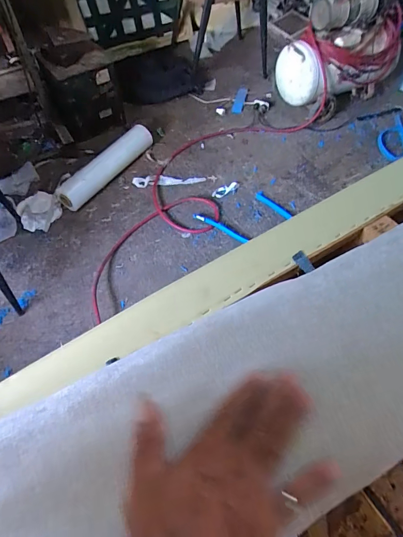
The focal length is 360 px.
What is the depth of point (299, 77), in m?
1.589
